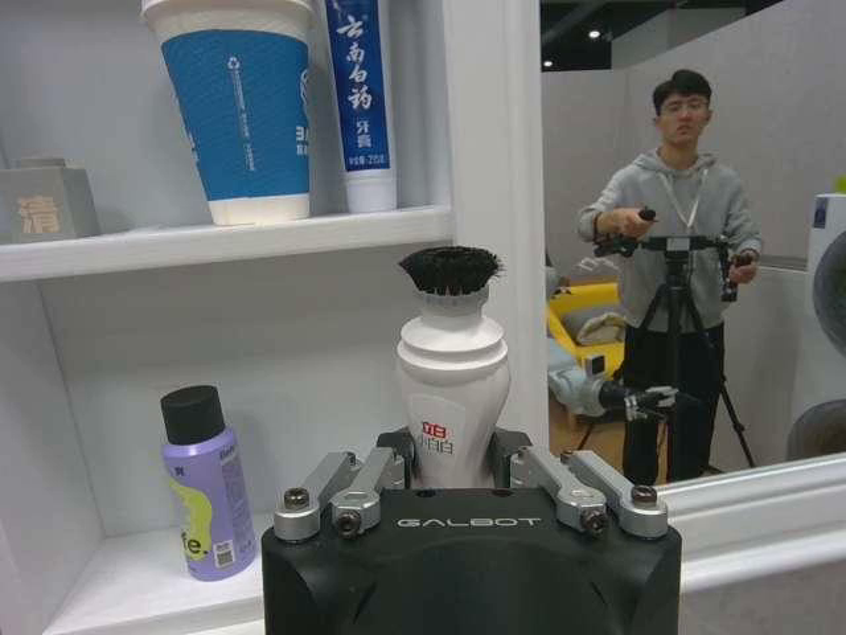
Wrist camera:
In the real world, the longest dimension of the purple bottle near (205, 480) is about 0.124 m.
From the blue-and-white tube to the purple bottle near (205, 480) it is 0.242 m.
